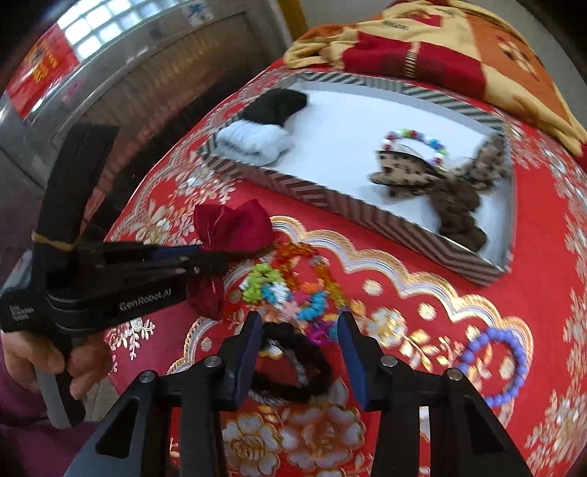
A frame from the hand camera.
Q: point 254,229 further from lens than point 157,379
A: yes
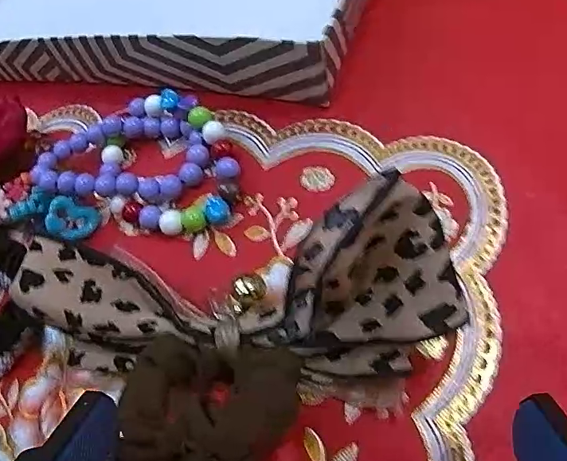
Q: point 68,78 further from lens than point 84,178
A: yes
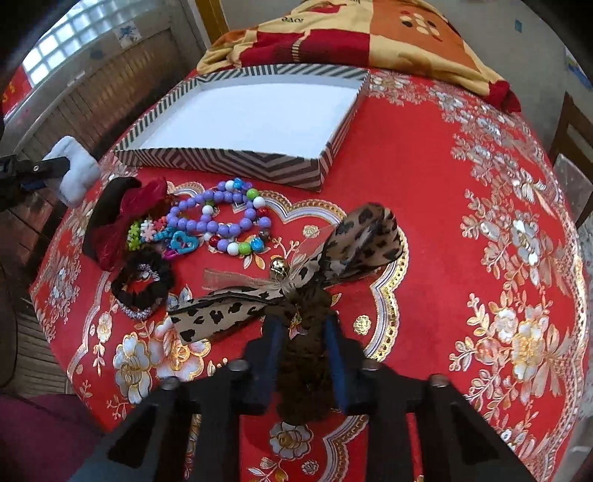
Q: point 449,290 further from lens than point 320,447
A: yes
